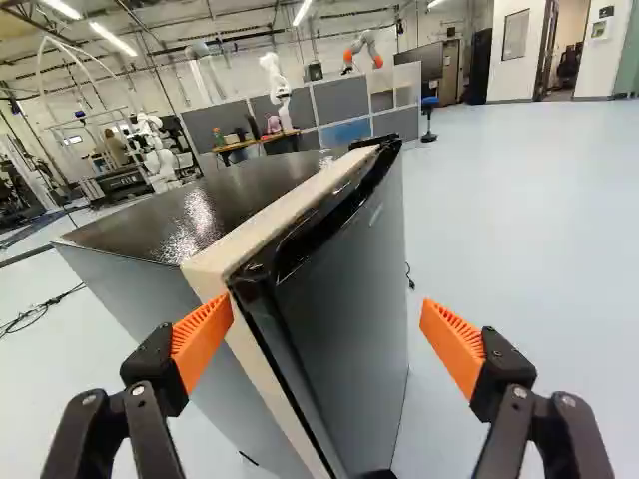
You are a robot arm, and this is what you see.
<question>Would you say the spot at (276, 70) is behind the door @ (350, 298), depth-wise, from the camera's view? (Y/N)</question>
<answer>Y</answer>
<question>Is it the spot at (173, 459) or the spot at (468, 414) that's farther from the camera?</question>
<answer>spot at (468, 414)</answer>
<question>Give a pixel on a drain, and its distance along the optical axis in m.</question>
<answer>not in the image</answer>
